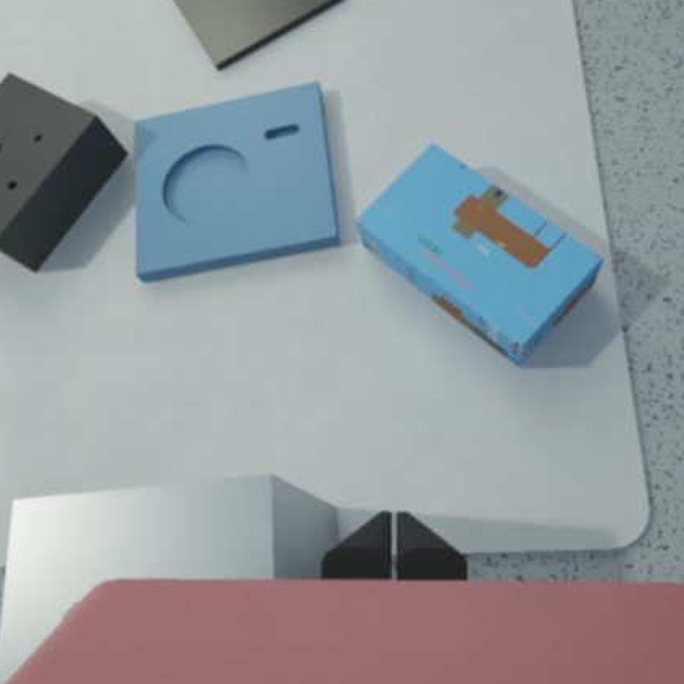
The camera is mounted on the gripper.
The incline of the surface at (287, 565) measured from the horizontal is 90 degrees.
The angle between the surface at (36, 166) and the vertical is 90 degrees.
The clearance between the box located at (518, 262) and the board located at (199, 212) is 1.1 cm.
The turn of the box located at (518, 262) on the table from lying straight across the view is 45 degrees.
